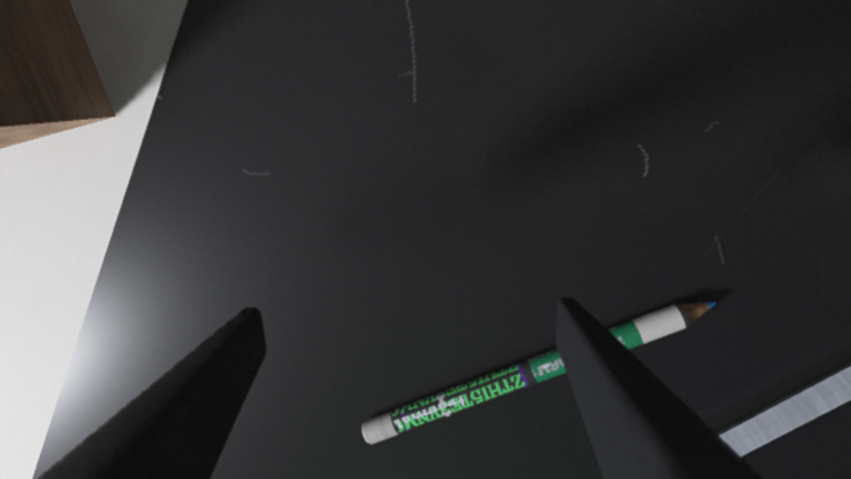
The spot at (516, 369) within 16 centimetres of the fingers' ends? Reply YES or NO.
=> YES
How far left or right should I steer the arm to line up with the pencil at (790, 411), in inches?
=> Right by 5.3 inches
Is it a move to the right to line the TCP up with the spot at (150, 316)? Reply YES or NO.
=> NO
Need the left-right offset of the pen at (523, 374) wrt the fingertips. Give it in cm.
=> Right by 3.9 centimetres
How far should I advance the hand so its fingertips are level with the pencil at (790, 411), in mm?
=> 31 millimetres
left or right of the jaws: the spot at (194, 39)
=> Left
